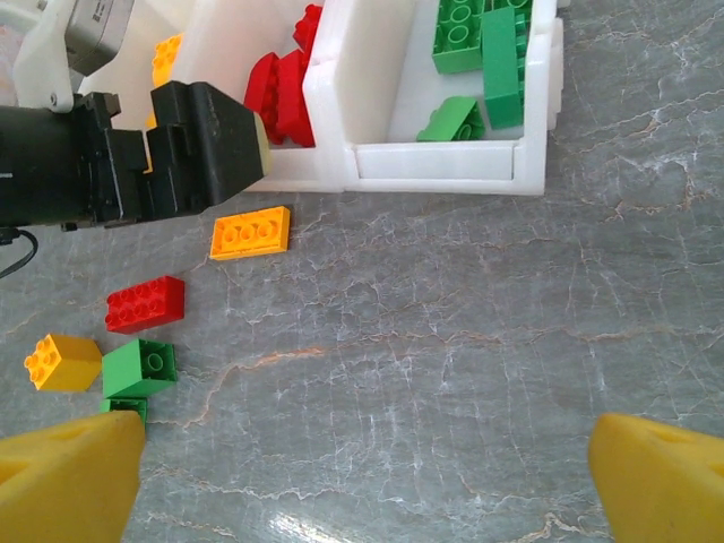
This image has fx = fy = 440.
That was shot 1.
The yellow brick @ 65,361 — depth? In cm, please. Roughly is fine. 34 cm from the camera.
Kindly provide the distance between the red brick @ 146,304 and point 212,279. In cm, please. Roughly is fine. Best guess: 5 cm.
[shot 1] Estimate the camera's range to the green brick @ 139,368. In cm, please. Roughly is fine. 31 cm or so.
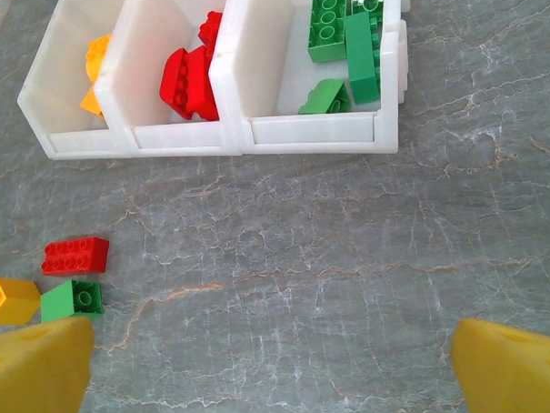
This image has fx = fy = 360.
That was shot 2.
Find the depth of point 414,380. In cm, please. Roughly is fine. Its depth is about 22 cm.
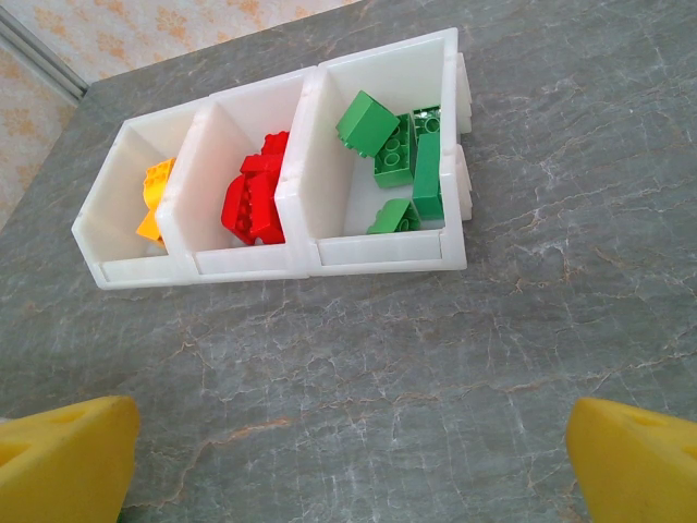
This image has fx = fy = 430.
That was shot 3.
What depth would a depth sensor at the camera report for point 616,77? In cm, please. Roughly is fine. That's 34 cm.
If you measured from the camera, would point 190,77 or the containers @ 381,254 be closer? The containers @ 381,254 is nearer the lens.
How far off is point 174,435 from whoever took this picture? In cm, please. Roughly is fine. Around 34 cm.
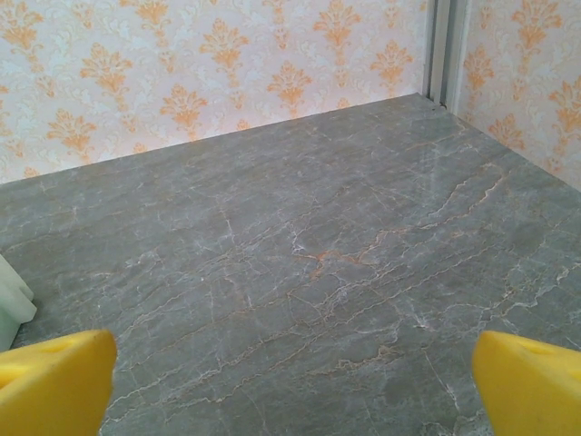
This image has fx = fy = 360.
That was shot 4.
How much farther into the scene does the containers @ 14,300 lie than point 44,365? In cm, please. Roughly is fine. I'd say 16 cm.
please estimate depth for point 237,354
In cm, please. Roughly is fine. The camera is 20 cm from point 237,354.
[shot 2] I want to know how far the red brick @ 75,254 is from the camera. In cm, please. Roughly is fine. Roughly 34 cm from the viewpoint.
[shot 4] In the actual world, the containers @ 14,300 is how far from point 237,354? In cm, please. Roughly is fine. Looks like 16 cm.
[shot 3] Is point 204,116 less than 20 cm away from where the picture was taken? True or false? False.
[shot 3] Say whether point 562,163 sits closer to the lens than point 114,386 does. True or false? True.
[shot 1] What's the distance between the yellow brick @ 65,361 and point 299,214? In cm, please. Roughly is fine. Best guess: 21 cm.
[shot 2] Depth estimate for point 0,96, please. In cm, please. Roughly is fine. The depth is 53 cm.
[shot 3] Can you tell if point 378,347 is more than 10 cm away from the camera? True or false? True.
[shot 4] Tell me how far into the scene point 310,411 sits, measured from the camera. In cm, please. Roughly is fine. Estimated at 17 cm.
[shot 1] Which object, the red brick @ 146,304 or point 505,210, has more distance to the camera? That would be the red brick @ 146,304.
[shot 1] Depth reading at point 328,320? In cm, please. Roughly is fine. 29 cm, roughly.
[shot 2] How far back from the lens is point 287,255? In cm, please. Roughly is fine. It's about 27 cm away.
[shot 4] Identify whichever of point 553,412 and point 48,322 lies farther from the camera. I'd go with point 48,322.
